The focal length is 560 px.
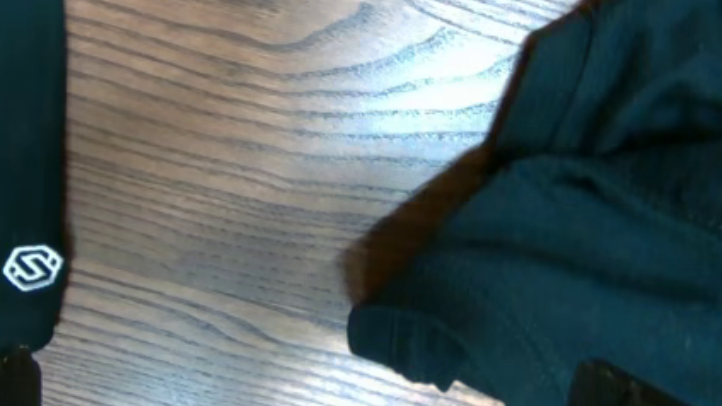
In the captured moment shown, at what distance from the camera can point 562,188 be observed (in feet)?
0.663

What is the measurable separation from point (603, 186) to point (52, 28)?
0.203 m

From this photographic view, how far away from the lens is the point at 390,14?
20.2 centimetres

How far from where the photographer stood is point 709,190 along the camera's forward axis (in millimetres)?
202

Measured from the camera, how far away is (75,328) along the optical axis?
21.2 centimetres

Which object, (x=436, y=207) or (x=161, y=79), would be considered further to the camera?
(x=436, y=207)

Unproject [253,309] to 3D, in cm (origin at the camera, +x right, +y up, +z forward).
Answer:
(-4.3, -4.2, 21.8)

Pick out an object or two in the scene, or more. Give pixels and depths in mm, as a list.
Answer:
- black T-shirt (663, 181): 202 mm
- white logo (33, 270): 193 mm

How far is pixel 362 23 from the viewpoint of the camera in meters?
0.202

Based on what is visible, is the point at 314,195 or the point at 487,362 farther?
the point at 314,195

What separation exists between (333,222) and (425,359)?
0.199 feet

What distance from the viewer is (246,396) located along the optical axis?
22.5 cm

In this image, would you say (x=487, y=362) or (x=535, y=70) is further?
(x=535, y=70)

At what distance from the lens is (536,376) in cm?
19.3

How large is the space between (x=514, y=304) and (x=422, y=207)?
0.050 metres

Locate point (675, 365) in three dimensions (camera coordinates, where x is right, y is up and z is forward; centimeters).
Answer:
(11.3, -5.9, 21.3)

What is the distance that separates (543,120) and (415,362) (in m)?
0.100

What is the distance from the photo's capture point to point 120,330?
21.4 cm
